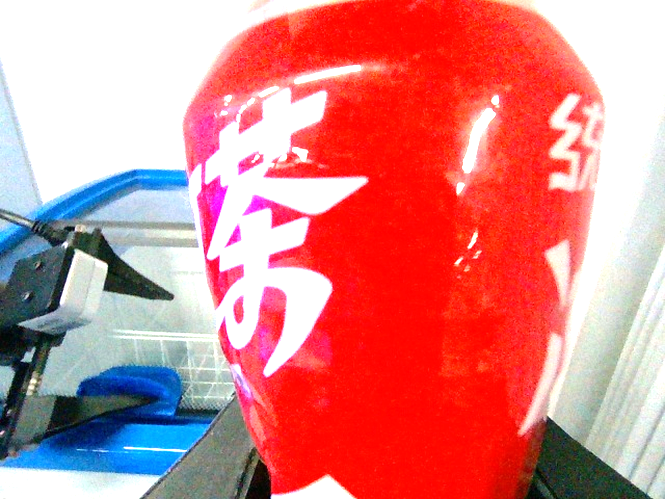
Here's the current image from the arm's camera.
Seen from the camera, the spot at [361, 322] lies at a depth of 6.0 centimeters.
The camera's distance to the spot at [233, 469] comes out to 6.3 centimeters.
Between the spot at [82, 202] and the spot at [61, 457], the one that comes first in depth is the spot at [61, 457].
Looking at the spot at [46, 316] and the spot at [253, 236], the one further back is the spot at [46, 316].
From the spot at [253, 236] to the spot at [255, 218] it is 0.3 centimeters.
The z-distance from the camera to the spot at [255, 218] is 6.2 centimeters.
